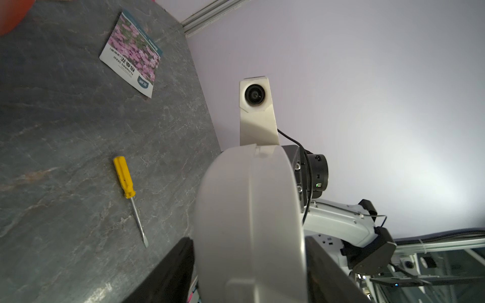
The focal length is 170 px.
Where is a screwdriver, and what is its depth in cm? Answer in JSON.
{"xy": [120, 161], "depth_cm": 28.5}
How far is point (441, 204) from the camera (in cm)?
59.8
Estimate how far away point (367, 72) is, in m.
0.588
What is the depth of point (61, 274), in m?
0.203
